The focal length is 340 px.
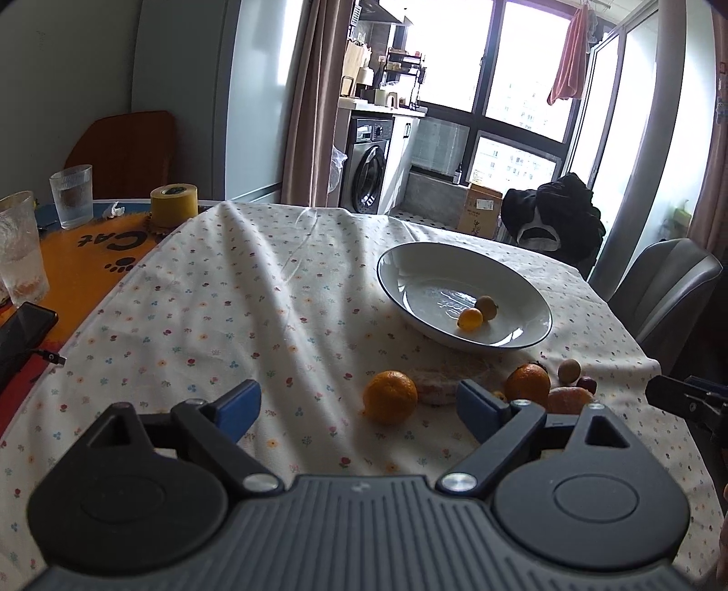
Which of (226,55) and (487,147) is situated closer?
(226,55)

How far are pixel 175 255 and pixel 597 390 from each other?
520 mm

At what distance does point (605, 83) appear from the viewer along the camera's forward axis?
1.396m

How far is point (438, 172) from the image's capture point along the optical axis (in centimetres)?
275.8

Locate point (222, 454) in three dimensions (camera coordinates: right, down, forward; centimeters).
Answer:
(-3.1, 3.5, 6.7)

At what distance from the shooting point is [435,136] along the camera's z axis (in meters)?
2.613

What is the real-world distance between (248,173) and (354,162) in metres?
0.798

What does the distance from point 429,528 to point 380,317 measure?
0.972 feet

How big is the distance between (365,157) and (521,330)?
1638 millimetres

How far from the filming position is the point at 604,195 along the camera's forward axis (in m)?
1.402

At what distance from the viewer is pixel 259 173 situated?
41.82 inches

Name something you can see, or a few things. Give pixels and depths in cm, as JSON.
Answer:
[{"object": "counter", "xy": [367, 104], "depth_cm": 152.5}]

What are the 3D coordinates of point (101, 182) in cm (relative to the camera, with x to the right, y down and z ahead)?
(-82.5, -38.9, 79.6)

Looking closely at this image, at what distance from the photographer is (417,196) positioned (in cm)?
280.7

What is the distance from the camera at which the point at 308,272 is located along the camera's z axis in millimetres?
395

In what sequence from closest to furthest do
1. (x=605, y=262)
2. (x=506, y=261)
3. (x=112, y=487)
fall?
(x=112, y=487) < (x=506, y=261) < (x=605, y=262)

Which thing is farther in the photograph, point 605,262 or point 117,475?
point 605,262

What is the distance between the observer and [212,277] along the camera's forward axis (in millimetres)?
357
